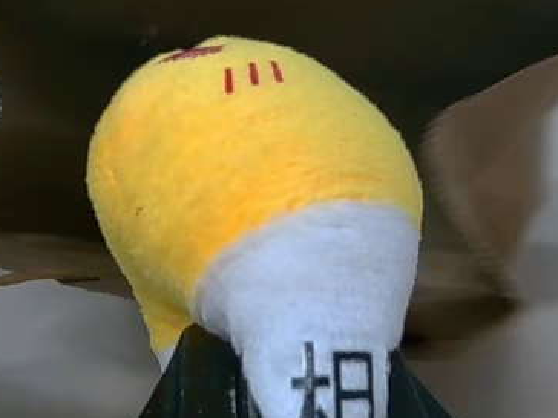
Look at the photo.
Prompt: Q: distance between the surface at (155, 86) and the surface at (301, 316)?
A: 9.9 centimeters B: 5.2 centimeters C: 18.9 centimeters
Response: B: 5.2 centimeters

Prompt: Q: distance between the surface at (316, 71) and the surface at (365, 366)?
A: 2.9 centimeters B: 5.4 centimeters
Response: B: 5.4 centimeters

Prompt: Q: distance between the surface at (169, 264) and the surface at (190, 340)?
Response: 1.4 centimeters.

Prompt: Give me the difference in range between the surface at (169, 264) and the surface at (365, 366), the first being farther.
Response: 2.2 centimeters.

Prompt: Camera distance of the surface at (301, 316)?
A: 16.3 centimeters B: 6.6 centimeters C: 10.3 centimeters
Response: B: 6.6 centimeters

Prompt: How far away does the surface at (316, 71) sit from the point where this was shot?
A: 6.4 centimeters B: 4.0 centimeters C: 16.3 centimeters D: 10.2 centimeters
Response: D: 10.2 centimeters

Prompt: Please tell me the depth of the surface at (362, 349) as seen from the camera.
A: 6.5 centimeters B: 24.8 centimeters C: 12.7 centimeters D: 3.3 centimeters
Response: A: 6.5 centimeters

